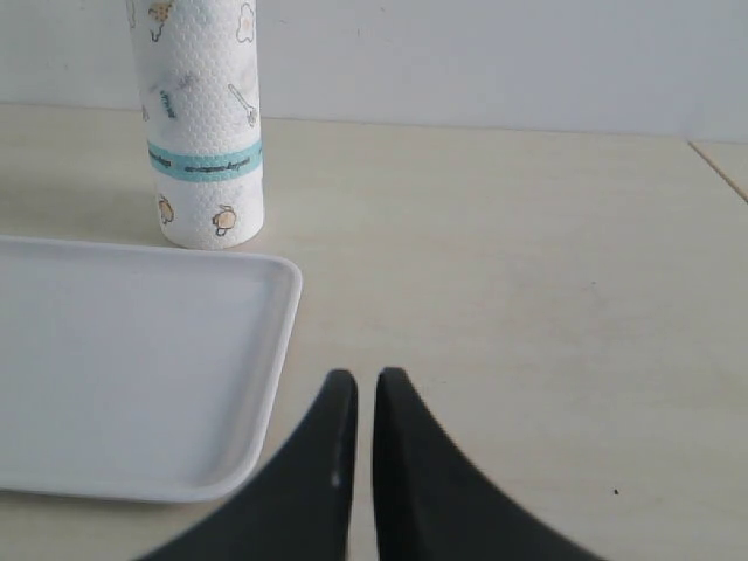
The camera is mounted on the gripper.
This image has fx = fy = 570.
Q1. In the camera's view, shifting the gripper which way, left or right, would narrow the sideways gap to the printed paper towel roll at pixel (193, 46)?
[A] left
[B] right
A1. A

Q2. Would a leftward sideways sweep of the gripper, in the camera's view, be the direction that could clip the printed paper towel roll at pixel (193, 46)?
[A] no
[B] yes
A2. B

